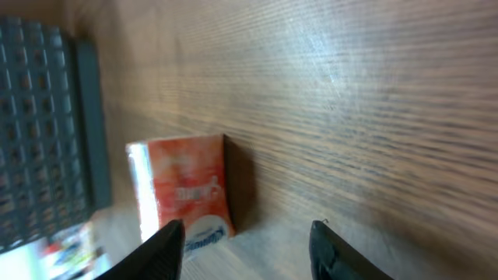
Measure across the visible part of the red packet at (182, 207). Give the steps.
True size ≈ 6.6 cm
Edges: (174, 138), (188, 255)
Size in the image = √((188 - 174)² + (255 - 138)²) = 118 px
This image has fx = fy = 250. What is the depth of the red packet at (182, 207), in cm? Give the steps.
Depth = focal length × true size / size in the image = 250 × 6.6 / 118 = 14.0 cm
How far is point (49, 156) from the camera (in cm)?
39.7
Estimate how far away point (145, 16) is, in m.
0.24
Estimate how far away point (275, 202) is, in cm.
13.5
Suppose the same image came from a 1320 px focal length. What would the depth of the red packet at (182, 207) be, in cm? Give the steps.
Depth = focal length × true size / size in the image = 1320 × 6.6 / 118 = 73.8 cm
